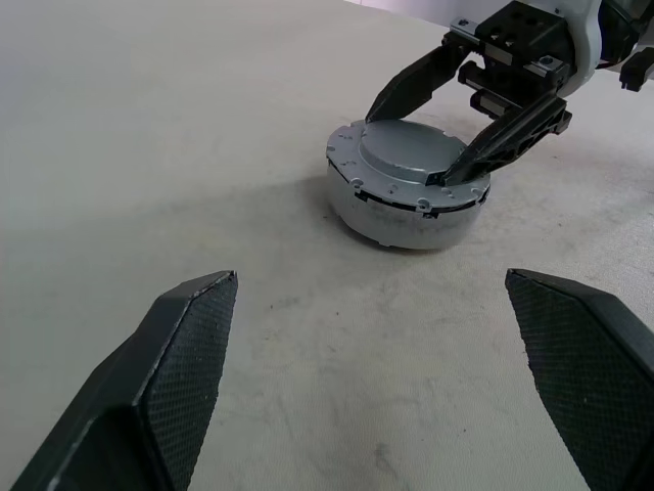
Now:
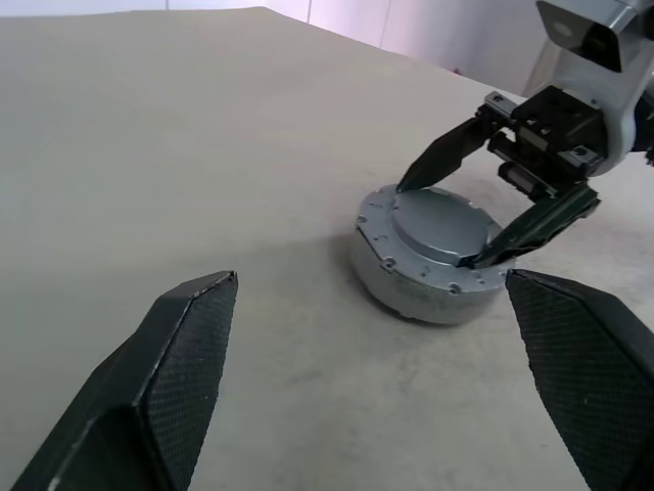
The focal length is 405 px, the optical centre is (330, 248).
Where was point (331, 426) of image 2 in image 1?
[311, 344]
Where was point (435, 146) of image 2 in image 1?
[402, 75]
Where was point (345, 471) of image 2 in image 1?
[326, 382]
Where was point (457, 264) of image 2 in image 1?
[426, 182]
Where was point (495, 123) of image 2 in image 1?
[461, 47]
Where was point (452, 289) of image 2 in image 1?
[421, 205]
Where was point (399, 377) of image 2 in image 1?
[378, 300]
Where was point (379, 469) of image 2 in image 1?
[359, 379]
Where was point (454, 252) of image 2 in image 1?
[421, 169]
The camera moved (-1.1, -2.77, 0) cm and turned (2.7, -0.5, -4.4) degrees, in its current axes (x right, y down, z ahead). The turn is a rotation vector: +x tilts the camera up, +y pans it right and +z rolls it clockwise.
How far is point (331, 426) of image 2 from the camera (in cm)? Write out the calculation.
Match in image 1: (311, 344)
Lens distortion: small
Corrected for the turn = (311, 344) rotated by (-2.7, 0.5, 4.4) degrees = (306, 363)
Disparity in y = 363 - 426 = -63 px
Pixels from centre = 363 - 248 = 115 px
Depth = (focal length * move down - pixels from centre * move ahead) / disparity = (405 * (-2.77) - 115 * 0) / (-63) = (-1121.85 - 0) / (-63) = -1121.85 / (-63) = 17.8 cm
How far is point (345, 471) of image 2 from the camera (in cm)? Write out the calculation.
Match in image 1: (326, 382)
Lens distortion: small
Corrected for the turn = (326, 382) rotated by (-2.7, 0.5, 4.4) degrees = (318, 403)
Disparity in y = 403 - 471 = -68 px
Pixels from centre = 403 - 248 = 155 px
Depth = (focal length * move down - pixels from centre * move ahead) / disparity = (405 * (-2.77) - 155 * 0) / (-68) = (-1121.85 - 0) / (-68) = -1121.85 / (-68) = 16.5 cm
